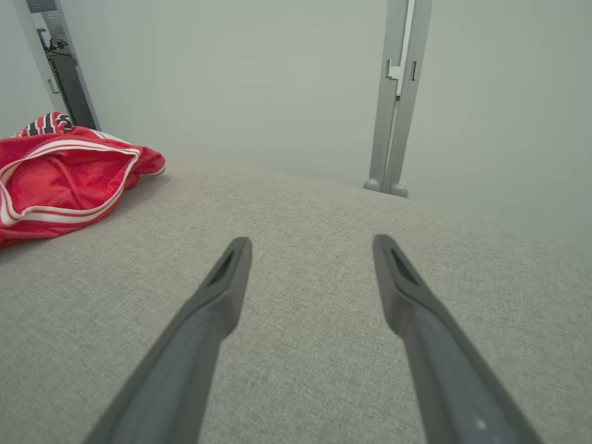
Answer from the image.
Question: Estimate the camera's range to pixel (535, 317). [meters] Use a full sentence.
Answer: The z-distance from the camera to pixel (535, 317) is 0.222 meters.

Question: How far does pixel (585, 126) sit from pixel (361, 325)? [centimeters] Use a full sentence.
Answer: The actual distance between pixel (361, 325) and pixel (585, 126) is close to 58.8 centimeters.

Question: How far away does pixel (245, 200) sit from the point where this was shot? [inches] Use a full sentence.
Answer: The range from the camera to pixel (245, 200) is 14.9 inches.

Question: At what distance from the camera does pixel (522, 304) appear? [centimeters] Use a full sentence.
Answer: The camera is separated from pixel (522, 304) by 23.2 centimeters.

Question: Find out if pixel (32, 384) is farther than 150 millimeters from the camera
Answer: Yes.

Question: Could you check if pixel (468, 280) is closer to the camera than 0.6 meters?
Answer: Yes.

